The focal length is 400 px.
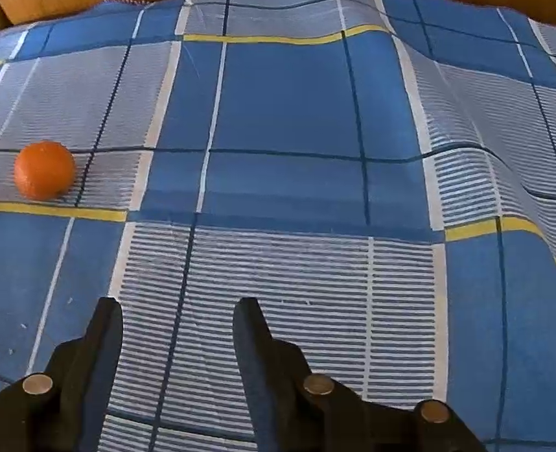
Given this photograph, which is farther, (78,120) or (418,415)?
(78,120)

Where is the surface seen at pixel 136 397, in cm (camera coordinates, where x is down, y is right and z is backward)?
(8.3, -6.3, -16.9)

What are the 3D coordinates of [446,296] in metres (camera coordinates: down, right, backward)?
(0.036, 0.090, -0.193)

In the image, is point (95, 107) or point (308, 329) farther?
point (95, 107)

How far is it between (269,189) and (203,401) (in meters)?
0.117

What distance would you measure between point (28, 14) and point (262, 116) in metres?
0.313

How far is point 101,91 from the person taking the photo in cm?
25.8

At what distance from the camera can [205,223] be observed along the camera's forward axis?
0.693ft

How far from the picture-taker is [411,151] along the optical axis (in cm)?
22.5

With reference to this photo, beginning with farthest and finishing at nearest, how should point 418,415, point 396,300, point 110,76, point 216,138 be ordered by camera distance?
1. point 110,76
2. point 216,138
3. point 396,300
4. point 418,415

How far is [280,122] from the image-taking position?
24.1 centimetres

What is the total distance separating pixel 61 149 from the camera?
0.672 ft

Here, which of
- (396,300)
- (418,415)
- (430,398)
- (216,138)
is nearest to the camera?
(418,415)

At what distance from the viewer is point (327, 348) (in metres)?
0.183

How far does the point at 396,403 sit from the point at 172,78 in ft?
0.804

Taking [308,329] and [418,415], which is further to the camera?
[308,329]

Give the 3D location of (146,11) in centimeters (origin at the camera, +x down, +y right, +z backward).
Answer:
(-18.5, -10.4, -29.3)

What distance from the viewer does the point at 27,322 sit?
183 millimetres

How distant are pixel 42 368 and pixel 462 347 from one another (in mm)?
214

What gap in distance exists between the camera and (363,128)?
0.238 m

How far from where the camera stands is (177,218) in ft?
0.697

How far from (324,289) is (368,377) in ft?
0.160

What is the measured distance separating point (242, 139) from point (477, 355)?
0.591ft
